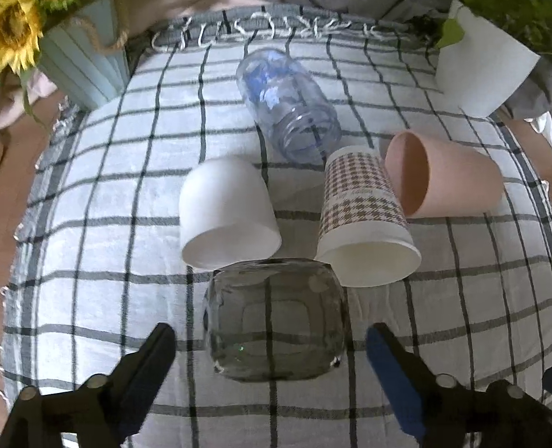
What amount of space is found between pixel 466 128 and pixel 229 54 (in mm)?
351

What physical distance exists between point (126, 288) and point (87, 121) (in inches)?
10.50

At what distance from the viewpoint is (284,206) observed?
23.4 centimetres

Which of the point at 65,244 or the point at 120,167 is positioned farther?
the point at 120,167

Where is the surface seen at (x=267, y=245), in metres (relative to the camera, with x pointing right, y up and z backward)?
(-0.006, -0.015, -0.188)

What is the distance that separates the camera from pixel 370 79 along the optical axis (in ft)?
1.057

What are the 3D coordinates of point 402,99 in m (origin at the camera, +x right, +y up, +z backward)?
(0.165, 0.168, -0.306)

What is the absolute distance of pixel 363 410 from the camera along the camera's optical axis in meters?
0.160

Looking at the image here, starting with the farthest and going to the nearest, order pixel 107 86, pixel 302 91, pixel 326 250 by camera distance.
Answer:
pixel 107 86, pixel 302 91, pixel 326 250

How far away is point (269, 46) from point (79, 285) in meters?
0.402

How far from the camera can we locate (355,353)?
18.0cm

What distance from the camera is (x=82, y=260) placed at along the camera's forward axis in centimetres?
21.2

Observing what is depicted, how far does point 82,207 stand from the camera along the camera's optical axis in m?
0.236

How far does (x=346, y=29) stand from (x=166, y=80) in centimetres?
29.8

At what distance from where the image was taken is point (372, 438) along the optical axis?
0.487 feet

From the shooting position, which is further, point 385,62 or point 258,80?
point 385,62

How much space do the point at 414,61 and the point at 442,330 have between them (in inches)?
16.19

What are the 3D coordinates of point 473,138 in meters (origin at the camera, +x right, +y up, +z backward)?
(0.263, 0.123, -0.283)

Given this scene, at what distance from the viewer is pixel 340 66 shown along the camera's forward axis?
0.334 meters

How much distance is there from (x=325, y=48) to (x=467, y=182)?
306 mm

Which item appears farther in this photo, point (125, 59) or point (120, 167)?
point (125, 59)

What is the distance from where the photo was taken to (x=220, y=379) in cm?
17.3

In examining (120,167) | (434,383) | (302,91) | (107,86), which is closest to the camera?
(434,383)
